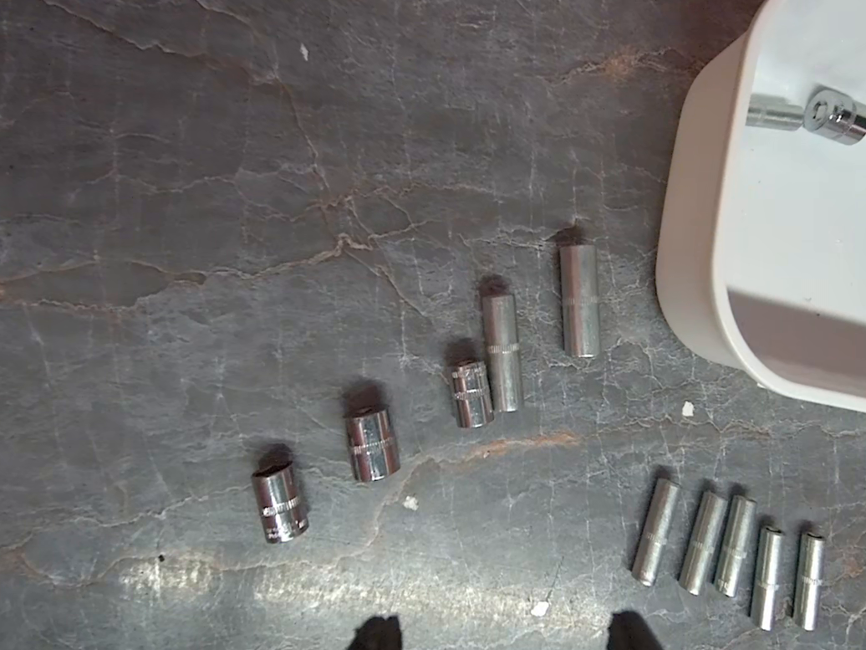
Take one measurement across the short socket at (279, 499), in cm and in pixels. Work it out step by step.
True size ≈ 2.8 cm
Endpoints: (271, 466), (290, 538)
Size in pixels = √((290 − 271)² + (538 − 466)²) = 74 px
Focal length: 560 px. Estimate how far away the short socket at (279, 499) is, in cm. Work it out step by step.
Depth = focal length × true size ÷ size in pixels = 560 × 2.8 ÷ 74 = 21.2 cm
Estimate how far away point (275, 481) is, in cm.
21.6
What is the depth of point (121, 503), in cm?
21.5
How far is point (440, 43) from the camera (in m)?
0.246
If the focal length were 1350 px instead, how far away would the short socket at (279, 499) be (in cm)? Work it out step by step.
Depth = focal length × true size ÷ size in pixels = 1350 × 2.8 ÷ 74 = 51.1 cm
